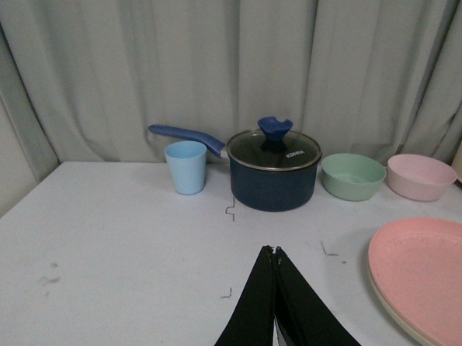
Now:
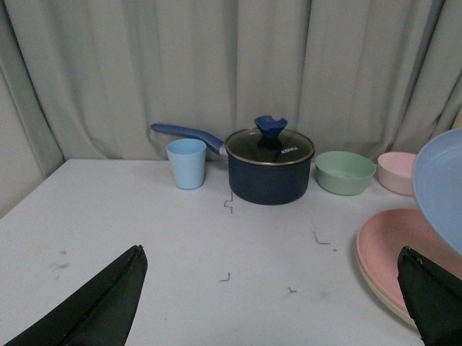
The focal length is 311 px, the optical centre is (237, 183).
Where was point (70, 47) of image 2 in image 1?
[62, 45]
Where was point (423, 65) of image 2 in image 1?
[438, 62]
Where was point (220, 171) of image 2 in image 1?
[222, 175]
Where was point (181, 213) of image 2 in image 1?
[180, 221]
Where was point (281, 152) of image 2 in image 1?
[286, 156]
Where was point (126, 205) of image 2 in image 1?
[122, 212]
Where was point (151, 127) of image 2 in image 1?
[149, 129]
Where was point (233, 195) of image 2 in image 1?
[235, 201]
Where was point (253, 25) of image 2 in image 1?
[256, 20]
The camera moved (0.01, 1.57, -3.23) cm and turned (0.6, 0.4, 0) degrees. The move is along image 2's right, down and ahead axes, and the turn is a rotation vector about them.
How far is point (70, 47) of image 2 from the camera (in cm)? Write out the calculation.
In image 1: (62, 45)
Lens distortion: small
Without the rotation = (62, 45) rotated by (-0.6, -0.4, 0) degrees = (60, 48)
Parallax in x = 60 - 70 = -10 px
Pixels from centre = 60 - 237 = -177 px
Depth = (focal length * move right - pixels from centre * move ahead) / parallax = (311 * 0.01 - (-177) * (-3.23)) / (-10) = (3.11 - 571.71) / (-10) = -568.6 / (-10) = 56.9 cm
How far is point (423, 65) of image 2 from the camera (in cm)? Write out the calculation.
In image 1: (438, 62)
Lens distortion: small
Without the rotation = (438, 62) rotated by (-0.6, -0.4, 0) degrees = (434, 66)
Parallax in x = 434 - 423 = 11 px
Pixels from centre = 434 - 237 = 197 px
Depth = (focal length * move right - pixels from centre * move ahead) / parallax = (311 * 0.01 - 197 * (-3.23)) / 11 = (3.11 - (-636.31)) / 11 = 639.42 / 11 = 58.1 cm
